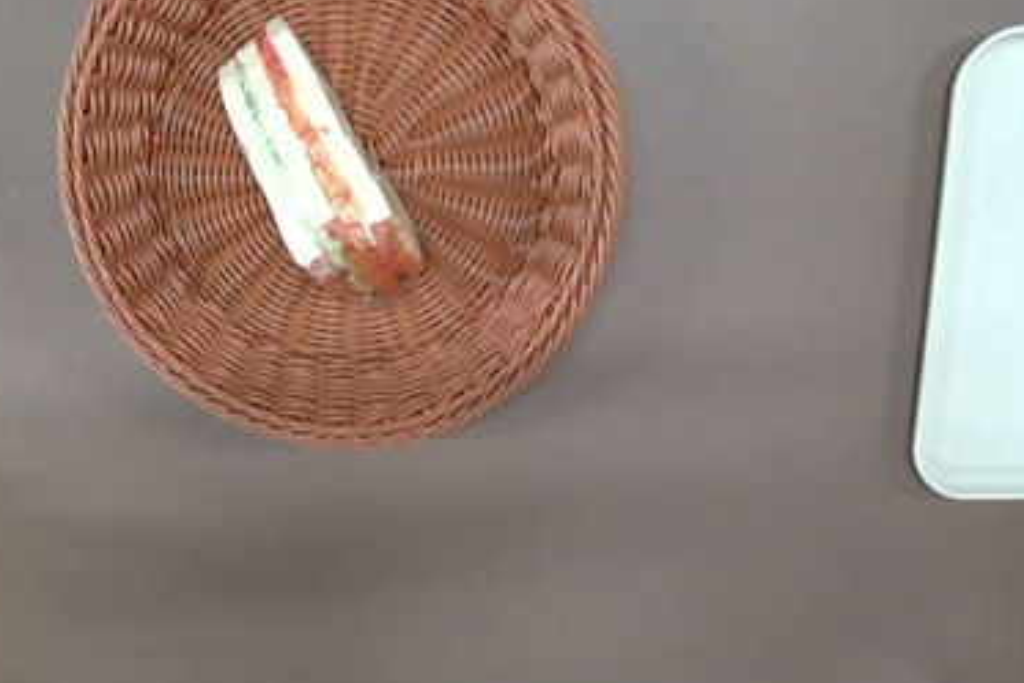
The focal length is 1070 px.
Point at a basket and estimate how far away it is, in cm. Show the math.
Location: (457, 48)
Endpoints: (61, 154), (621, 154)
Apparent span = 621 - 61 = 560 px
True span ≈ 28.7 cm
Distance from the camera = focal length * true span / apparent span = 1070 * 28.7 / 560 = 54.8 cm
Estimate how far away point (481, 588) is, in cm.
66.9
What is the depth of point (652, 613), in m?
0.670
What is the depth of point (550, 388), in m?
0.631
